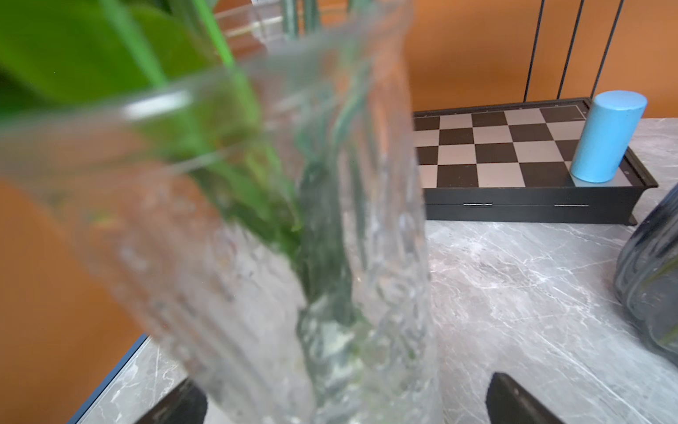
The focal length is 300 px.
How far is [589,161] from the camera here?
8.87 inches

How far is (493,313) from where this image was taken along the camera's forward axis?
0.685 ft

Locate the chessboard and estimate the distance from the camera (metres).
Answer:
(507, 146), 0.291 metres

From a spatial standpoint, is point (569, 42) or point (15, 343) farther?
point (569, 42)

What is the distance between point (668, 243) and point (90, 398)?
395mm

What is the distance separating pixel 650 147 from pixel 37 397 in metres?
0.591

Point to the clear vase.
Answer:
(300,238)

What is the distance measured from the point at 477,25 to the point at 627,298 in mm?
332

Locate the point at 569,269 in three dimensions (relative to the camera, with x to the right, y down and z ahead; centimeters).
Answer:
(17.8, 4.2, 22.1)

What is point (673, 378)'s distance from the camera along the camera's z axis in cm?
15.8

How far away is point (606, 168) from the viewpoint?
0.222 metres

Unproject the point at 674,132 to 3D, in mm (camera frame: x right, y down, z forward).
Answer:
(366, -80, 313)

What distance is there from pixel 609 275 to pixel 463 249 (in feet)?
0.334

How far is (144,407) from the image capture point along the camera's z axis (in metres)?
0.215

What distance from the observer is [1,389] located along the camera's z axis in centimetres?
21.1

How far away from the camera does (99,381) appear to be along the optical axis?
250 millimetres

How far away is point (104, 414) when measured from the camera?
218mm

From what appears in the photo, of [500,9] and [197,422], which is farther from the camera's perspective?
[500,9]

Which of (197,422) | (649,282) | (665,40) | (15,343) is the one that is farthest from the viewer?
(665,40)
